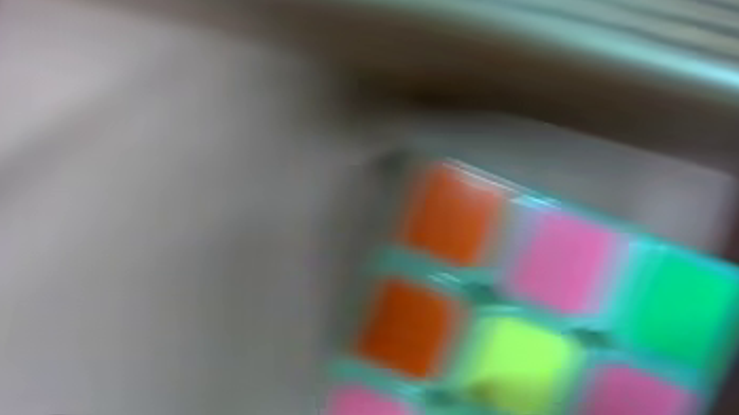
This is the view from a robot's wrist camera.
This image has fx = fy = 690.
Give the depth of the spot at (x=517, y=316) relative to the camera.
Maybe 12.2 centimeters.
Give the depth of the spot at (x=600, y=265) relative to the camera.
Maybe 12.2 centimeters.
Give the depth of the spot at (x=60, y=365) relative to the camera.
Maybe 17.4 centimeters.
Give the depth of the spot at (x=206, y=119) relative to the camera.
Maybe 16.9 centimeters.
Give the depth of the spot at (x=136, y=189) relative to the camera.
Maybe 17.0 centimeters.
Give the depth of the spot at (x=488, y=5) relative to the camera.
Maybe 16.6 centimeters.
